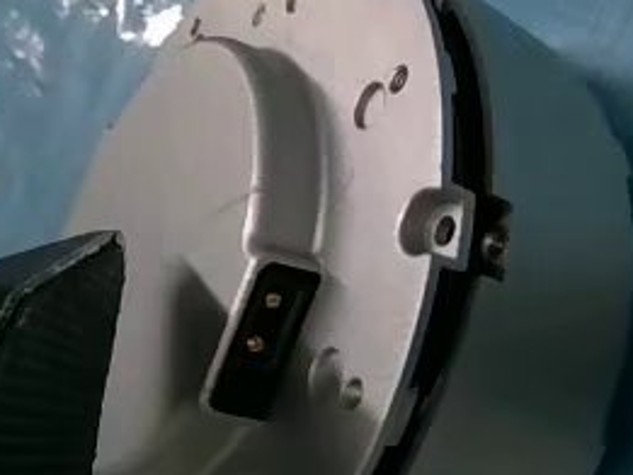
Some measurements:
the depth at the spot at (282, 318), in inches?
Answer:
4 in
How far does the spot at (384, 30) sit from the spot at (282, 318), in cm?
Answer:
3 cm
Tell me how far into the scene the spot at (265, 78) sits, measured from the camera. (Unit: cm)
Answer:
11 cm
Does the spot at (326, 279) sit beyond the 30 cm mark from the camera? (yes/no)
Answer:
no
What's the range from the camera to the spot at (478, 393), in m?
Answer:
0.10 m
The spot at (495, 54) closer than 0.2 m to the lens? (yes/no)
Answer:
yes
